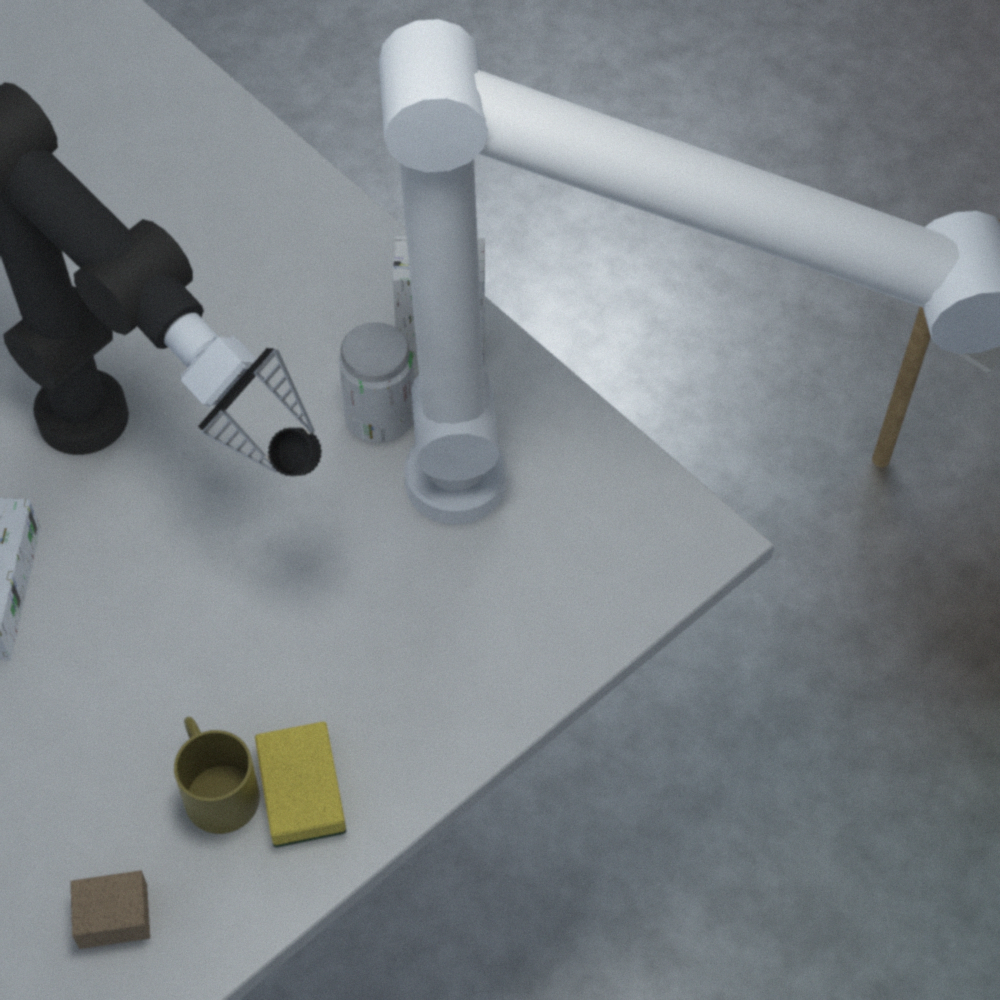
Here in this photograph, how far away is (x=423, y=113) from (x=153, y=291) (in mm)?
383

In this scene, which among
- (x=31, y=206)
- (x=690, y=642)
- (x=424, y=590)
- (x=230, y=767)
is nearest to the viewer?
(x=31, y=206)

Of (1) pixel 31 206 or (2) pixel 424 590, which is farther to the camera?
(2) pixel 424 590

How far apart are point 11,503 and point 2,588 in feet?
0.346

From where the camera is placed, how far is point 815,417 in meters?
2.898

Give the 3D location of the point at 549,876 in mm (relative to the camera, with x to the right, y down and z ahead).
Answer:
(67, 509, 2469)

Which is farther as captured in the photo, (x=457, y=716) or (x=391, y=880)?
(x=391, y=880)

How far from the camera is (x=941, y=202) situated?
124.18 inches

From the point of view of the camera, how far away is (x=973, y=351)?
1.636 meters

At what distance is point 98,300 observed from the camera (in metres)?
1.765

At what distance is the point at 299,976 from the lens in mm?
2389

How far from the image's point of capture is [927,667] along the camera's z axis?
2651mm

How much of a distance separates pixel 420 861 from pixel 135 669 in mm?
708

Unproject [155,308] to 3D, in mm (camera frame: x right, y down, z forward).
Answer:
(-329, -183, 1742)

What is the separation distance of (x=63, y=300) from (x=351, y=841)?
62.6 cm

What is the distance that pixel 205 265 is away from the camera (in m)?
2.212

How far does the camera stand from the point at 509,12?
3407 millimetres
